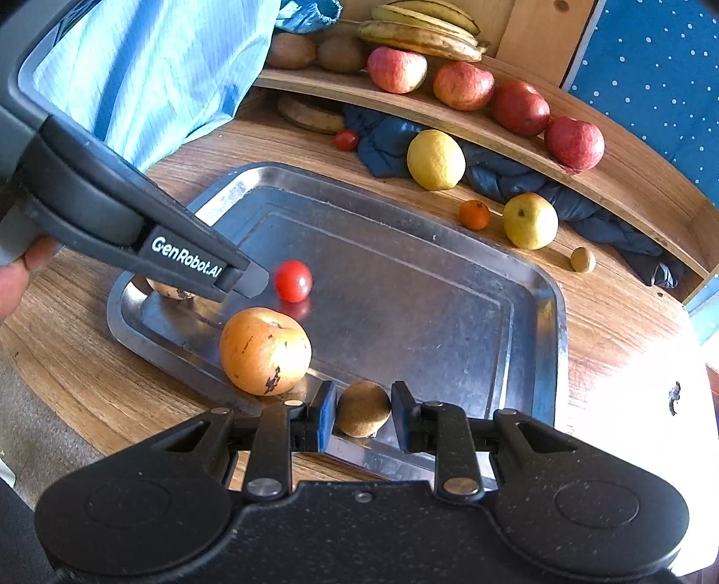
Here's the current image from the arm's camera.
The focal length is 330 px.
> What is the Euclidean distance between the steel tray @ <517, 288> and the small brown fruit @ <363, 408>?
About 7.2 inches
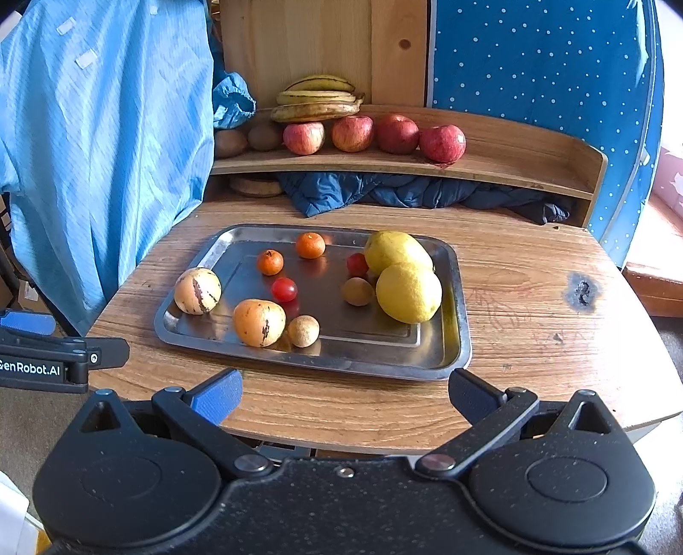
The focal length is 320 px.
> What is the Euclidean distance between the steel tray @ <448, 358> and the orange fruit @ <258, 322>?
About 6.3 inches
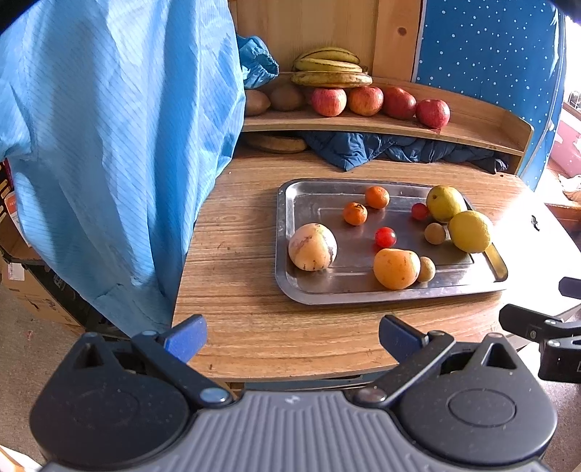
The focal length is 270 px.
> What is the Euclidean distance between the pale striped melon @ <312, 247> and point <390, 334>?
About 5.8 inches
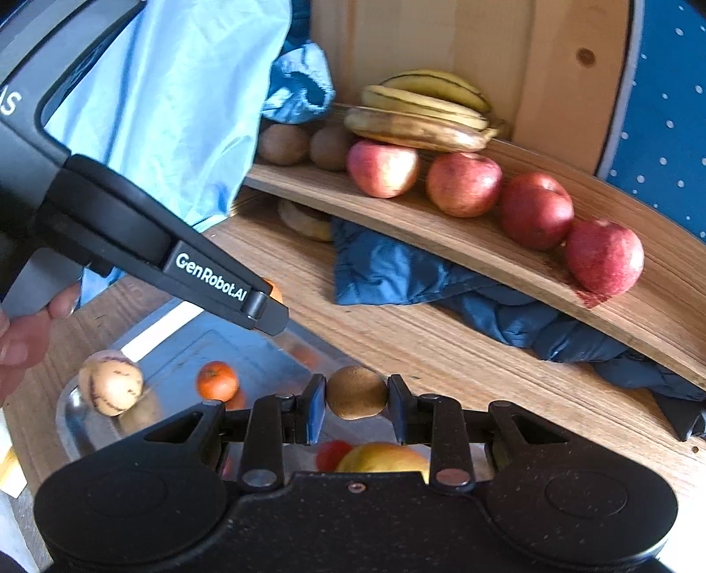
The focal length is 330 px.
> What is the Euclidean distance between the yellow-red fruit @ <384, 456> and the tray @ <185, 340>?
About 7.5 inches
